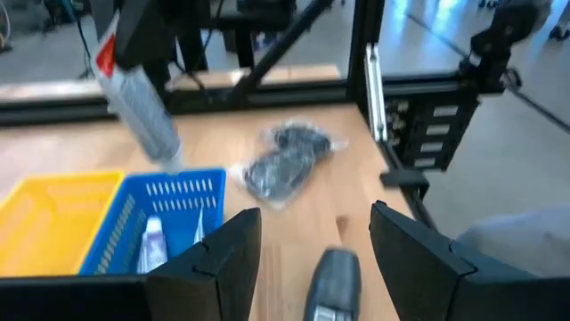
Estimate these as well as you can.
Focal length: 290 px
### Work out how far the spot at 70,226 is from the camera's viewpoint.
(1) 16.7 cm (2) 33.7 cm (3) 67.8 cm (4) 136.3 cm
(2)

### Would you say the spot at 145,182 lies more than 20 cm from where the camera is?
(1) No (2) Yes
(2)

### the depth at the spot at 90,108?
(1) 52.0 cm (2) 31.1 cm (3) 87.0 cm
(1)

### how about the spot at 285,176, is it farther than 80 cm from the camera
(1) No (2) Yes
(1)

